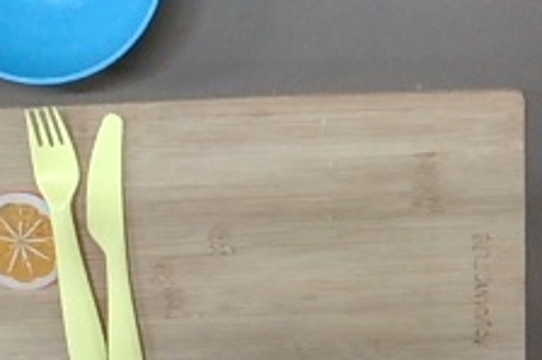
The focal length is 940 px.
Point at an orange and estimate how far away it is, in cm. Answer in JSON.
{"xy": [15, 242], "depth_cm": 54.5}
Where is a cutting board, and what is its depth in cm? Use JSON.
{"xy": [327, 242], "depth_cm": 55.1}
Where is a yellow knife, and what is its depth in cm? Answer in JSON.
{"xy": [107, 192], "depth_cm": 54.0}
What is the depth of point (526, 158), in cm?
55.8
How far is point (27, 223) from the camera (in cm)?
54.3
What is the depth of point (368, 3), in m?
0.539
